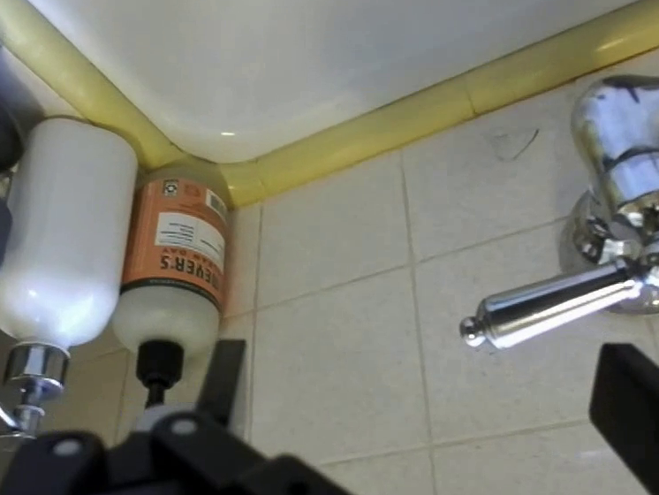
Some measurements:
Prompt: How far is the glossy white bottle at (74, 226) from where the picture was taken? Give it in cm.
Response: around 36.6 centimeters

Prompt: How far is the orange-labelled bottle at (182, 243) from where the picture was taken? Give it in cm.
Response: around 40.6 centimeters

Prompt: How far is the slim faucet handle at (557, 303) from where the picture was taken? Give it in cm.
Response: around 22.4 centimeters

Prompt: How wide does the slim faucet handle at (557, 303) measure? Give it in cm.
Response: around 1.7 centimeters

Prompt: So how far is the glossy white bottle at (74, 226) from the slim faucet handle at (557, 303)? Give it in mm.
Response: around 262 millimeters

